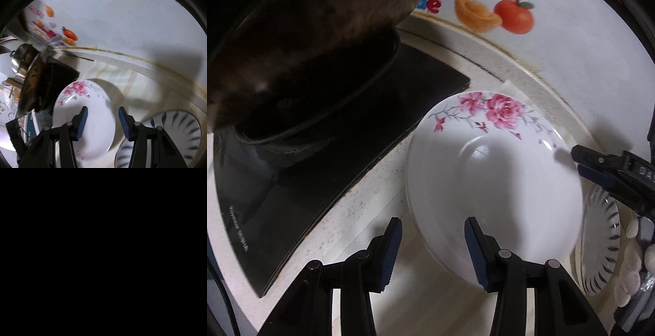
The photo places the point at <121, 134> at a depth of thirteen centimetres.
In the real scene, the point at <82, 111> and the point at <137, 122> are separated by seven centimetres, point to point.
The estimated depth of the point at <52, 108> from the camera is twenty-six centimetres.
